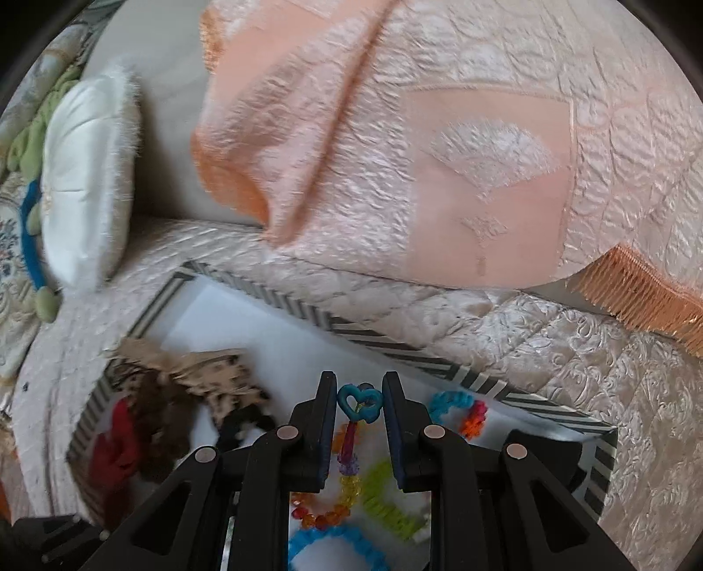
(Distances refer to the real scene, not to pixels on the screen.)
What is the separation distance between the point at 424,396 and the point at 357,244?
0.393 ft

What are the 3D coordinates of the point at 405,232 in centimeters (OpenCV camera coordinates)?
(3.5, -5.4, 17.7)

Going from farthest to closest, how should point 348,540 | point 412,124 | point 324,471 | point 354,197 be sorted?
point 354,197 → point 412,124 → point 348,540 → point 324,471

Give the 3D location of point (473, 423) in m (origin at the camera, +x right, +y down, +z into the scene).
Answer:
(0.064, 0.060, 0.127)

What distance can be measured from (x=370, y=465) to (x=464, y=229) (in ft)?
0.484

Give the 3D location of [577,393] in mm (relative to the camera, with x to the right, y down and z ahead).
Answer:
(153, 56, 133)

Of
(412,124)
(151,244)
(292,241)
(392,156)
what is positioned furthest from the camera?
(151,244)

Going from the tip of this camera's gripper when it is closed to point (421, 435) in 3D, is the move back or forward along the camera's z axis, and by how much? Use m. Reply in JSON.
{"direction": "back", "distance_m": 0.054}

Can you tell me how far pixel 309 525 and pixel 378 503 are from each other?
39mm

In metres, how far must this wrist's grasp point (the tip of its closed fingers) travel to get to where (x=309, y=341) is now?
0.058

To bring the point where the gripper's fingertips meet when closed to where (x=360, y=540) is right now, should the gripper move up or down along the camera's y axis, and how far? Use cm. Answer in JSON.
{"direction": "down", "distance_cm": 8.1}

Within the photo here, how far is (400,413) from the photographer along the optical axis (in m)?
0.089

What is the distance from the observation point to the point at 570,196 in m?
0.097

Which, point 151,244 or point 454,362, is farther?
point 151,244

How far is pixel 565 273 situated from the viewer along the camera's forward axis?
0.421ft

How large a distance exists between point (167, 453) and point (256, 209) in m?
0.220

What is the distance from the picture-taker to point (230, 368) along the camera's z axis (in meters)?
0.143

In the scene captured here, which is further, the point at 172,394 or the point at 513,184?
the point at 172,394

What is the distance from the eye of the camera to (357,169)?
172 mm

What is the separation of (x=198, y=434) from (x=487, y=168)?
0.239 metres

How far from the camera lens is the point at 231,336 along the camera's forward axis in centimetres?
18.6

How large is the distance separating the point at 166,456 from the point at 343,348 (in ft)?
0.467

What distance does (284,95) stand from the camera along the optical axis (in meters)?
0.126

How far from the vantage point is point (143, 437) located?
118 mm

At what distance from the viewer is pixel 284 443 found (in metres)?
0.071

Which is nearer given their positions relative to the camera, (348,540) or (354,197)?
(348,540)

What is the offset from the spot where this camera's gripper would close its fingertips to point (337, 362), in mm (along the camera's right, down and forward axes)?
(-11, -5, 38)
